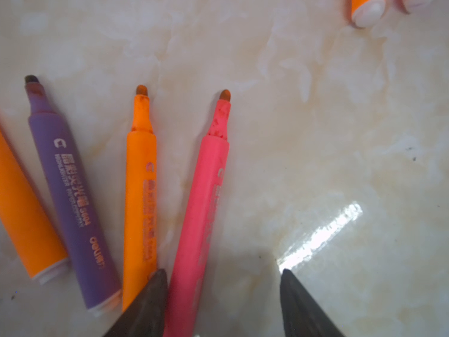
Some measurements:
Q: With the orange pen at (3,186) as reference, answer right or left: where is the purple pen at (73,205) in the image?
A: right
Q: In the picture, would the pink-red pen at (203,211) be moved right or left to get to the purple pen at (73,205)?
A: left
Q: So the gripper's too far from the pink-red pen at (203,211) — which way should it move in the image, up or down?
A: up
